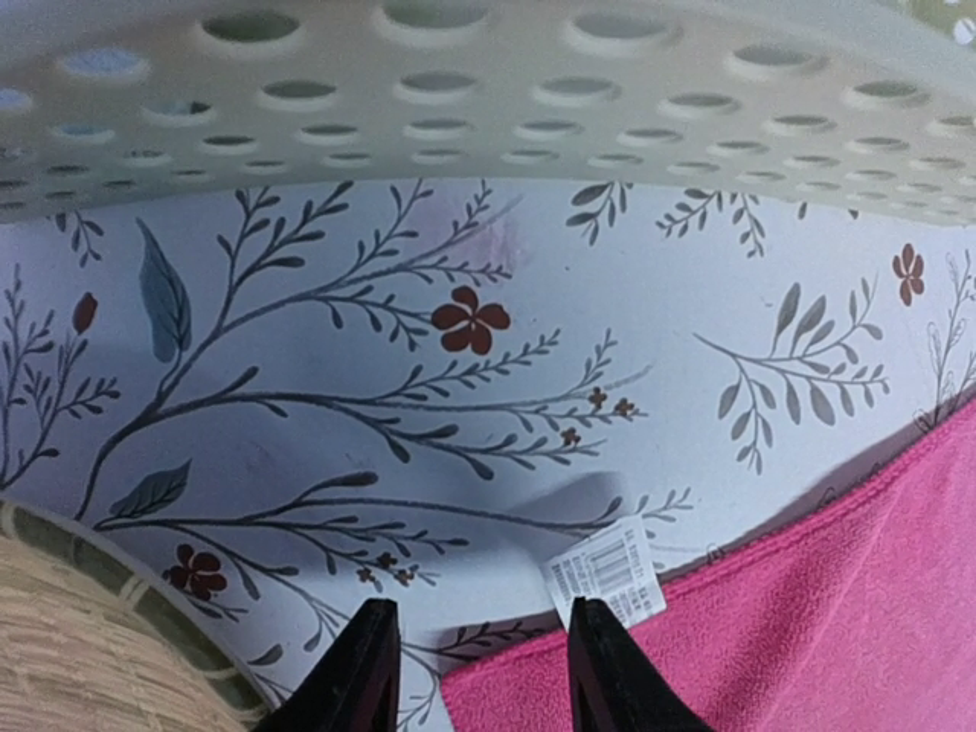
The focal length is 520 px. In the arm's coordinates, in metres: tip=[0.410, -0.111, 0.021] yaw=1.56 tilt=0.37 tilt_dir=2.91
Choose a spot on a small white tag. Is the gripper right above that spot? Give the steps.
Small white tag: pixel (607, 568)
Going straight down, the gripper lands at: (478, 577)
Gap right in the image ≈ 0.030 m
Gap up in the image ≈ 0.000 m
Image right, in the arm's axes = (cos(yaw), sin(yaw)) = (cos(1.56), sin(1.56)) = (0.011, 1.000)
Image up, in the arm's axes = (-sin(yaw), cos(yaw)) = (-1.000, 0.011)
Move = gap right × image right + gap up × image up = 0.030 × (0.011, 1.000) + 0.000 × (-1.000, 0.011) = (0.000, 0.030) m
Goal = tip + move = (0.410, -0.111) + (0.000, 0.030) = (0.410, -0.081) m
Distance to move = √(0.000² + 0.030²) = 0.030 m
Lined up (within 0.02 m)? 0.030 ≥ 0.02, so no
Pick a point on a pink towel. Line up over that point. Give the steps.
Pink towel: pixel (834, 624)
Going straight down, the gripper lands at: (478, 577)
Gap right in the image ≈ 0.112 m
Gap up in the image ≈ -0.036 m
Image right, in the arm's axes = (cos(yaw), sin(yaw)) = (cos(1.56), sin(1.56)) = (0.011, 1.000)
Image up, in the arm's axes = (-sin(yaw), cos(yaw)) = (-1.000, 0.011)
Move = gap right × image right + gap up × image up = 0.112 × (0.011, 1.000) + (-0.036) × (-1.000, 0.011) = (0.037, 0.112) m
Goal = tip + move = (0.410, -0.111) + (0.037, 0.112) = (0.447, 0.001) m
Distance to move = √(0.037² + 0.112²) = 0.118 m
Lined up before the move (within 0.02 m)? 0.118 ≥ 0.02, so no
